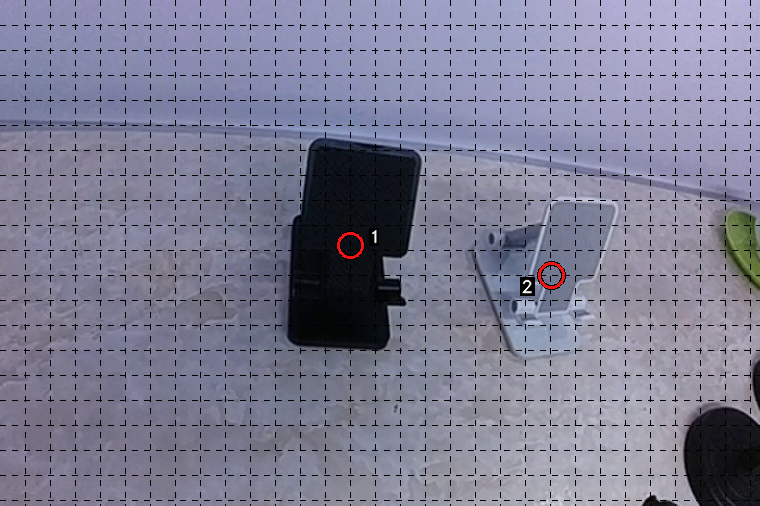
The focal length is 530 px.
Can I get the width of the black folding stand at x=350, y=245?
approximately 7.2 cm

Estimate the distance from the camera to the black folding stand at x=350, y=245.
approximately 31.7 cm

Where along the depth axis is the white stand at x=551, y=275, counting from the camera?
approximately 36.9 cm

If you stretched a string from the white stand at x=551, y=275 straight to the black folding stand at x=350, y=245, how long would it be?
approximately 14.8 cm

